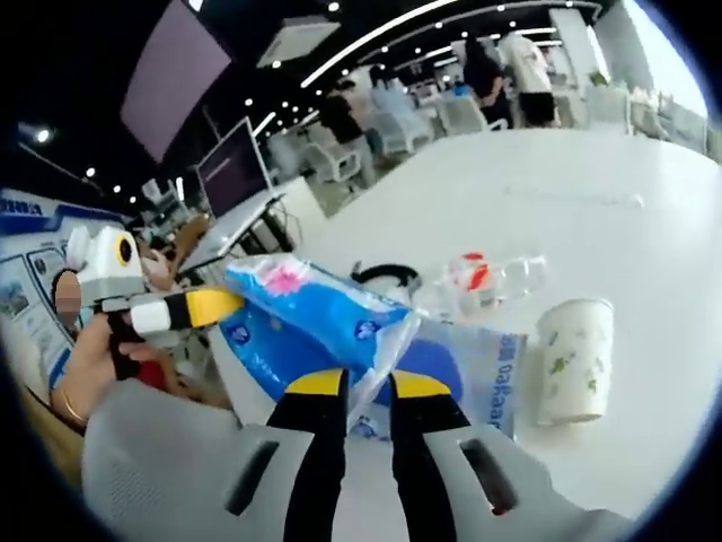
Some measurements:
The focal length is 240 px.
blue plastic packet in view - yes
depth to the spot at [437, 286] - 23 centimetres
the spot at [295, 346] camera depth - 15 centimetres
